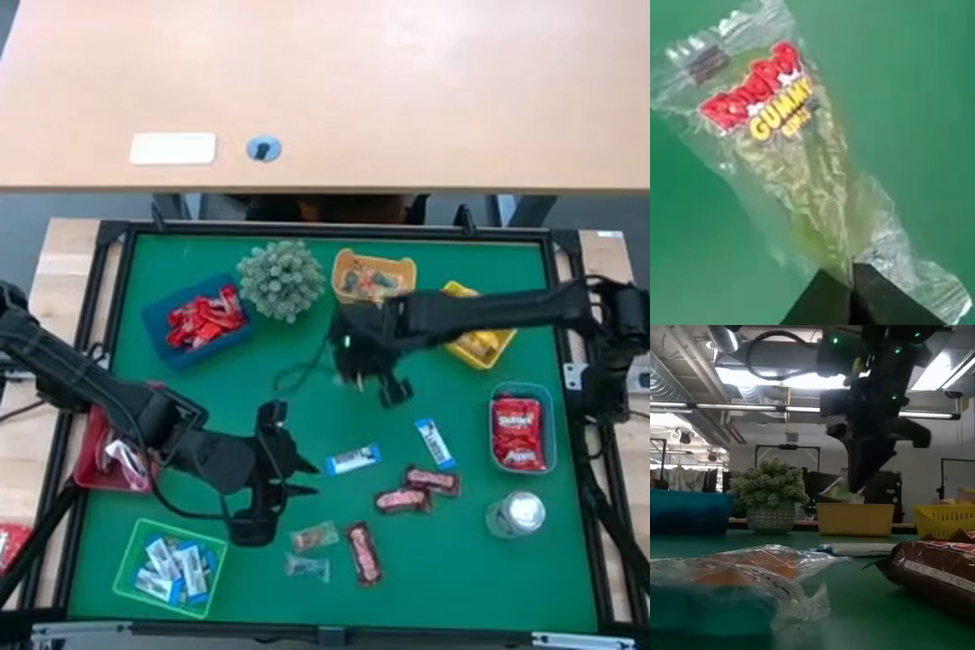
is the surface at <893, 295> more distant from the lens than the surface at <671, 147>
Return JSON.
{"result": false}

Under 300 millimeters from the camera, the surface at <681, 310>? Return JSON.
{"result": true}

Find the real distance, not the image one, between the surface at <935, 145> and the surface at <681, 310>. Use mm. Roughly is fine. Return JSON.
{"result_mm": 102}

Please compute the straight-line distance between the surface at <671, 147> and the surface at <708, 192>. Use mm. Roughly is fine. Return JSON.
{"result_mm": 18}

